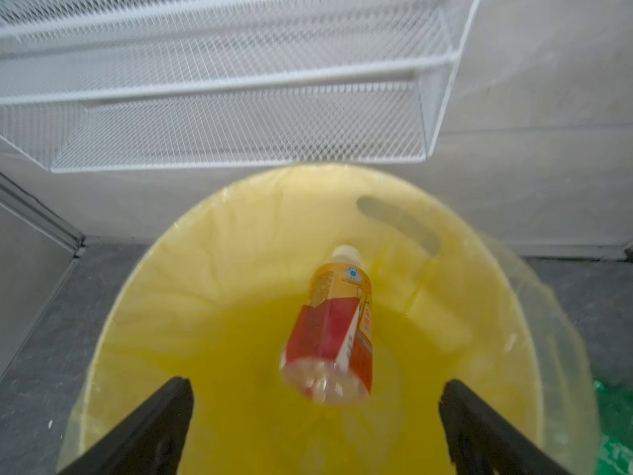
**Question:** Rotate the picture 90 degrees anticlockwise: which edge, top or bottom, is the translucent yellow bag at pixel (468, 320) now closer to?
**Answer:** top

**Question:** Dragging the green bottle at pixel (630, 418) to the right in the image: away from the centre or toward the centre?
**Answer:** away from the centre

